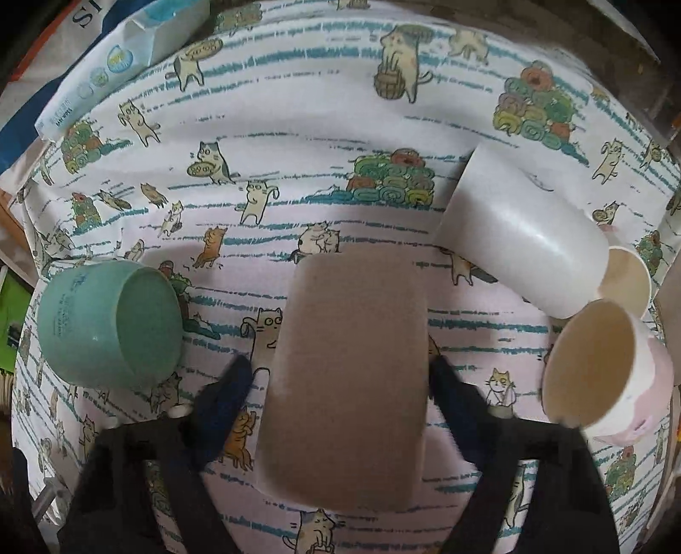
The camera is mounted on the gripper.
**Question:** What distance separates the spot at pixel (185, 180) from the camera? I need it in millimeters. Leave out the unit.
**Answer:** 191

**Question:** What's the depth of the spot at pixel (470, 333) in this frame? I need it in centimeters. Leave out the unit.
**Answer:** 15.5

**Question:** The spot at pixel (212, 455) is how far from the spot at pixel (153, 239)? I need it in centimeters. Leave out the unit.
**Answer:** 23.2

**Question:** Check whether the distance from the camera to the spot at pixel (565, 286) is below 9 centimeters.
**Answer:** No.

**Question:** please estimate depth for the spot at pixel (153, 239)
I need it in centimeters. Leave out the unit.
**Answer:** 21.1

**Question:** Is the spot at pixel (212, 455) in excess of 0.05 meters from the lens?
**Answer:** Yes.

